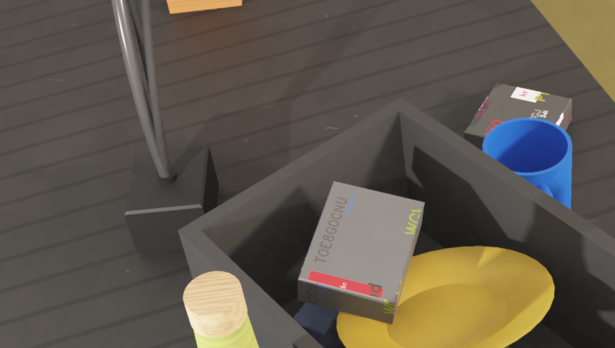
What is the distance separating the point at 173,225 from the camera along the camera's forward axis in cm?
90.7

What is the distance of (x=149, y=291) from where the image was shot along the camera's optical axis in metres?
0.897

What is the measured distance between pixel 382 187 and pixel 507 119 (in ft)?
0.503

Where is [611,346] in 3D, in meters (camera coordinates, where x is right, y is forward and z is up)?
(0.203, 0.754, -0.116)

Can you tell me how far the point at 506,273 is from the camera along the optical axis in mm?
749

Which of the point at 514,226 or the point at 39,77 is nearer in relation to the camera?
the point at 514,226

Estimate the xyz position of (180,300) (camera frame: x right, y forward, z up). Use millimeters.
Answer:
(-100, 885, -100)

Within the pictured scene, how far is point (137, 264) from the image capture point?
0.921m

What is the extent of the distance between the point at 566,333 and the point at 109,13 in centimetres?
64.5

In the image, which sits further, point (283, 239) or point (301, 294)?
point (283, 239)

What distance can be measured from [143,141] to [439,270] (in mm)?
373

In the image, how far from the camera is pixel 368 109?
1030 mm

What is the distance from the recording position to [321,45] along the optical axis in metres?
1.115

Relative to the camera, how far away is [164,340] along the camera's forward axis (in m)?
0.857

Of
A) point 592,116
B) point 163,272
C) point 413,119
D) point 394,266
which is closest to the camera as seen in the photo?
point 394,266

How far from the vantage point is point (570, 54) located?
104.9 centimetres

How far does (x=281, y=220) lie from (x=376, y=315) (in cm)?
11.5
